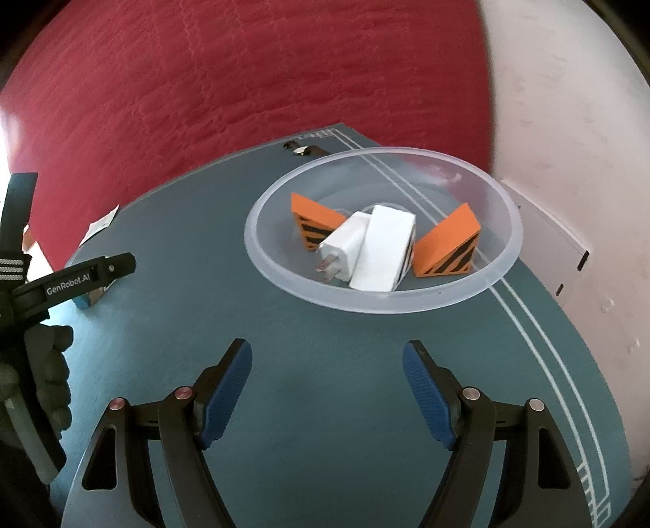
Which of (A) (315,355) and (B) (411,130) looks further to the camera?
(B) (411,130)

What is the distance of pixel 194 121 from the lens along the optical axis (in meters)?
0.457

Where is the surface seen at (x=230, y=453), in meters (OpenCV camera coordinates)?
(-0.054, 0.098, 0.107)

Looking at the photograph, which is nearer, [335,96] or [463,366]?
[463,366]

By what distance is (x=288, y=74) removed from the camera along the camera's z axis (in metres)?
0.432

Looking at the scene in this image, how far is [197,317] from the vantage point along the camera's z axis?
180 mm

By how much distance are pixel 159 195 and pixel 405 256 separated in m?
0.555

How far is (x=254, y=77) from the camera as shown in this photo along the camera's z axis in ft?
1.387

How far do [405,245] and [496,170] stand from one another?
2.661ft

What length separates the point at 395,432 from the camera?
10.5 centimetres

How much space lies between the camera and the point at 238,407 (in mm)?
126

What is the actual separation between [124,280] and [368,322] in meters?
0.302

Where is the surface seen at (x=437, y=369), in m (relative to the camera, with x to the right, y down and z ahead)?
(0.042, 0.035, 0.084)

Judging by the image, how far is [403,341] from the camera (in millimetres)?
140

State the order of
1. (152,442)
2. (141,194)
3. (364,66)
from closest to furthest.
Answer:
(152,442) < (364,66) < (141,194)

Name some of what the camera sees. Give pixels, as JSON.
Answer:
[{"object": "clear bowl", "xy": [382, 301]}]

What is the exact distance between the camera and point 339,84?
1.535ft

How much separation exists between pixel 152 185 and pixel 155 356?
0.579 meters
